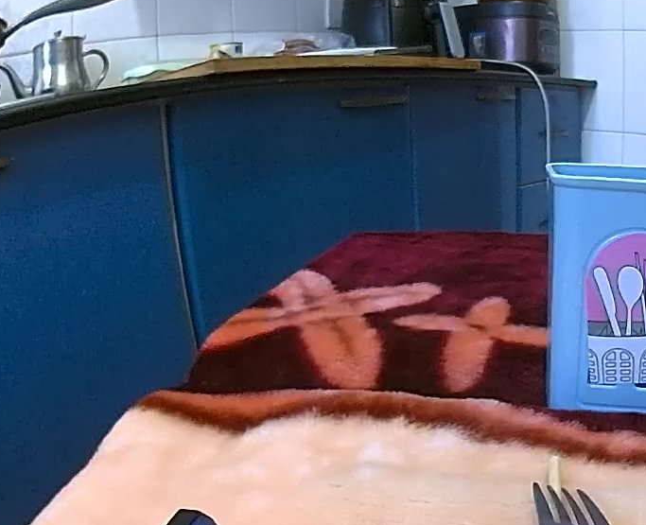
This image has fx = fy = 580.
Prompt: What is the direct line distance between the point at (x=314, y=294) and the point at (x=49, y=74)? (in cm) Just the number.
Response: 81.9

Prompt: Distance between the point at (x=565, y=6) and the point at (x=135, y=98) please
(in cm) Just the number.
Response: 132.0

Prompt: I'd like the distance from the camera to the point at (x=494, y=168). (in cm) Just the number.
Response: 120.6

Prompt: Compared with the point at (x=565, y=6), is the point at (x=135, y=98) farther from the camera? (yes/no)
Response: no

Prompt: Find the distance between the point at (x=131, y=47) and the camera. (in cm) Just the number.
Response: 113.4

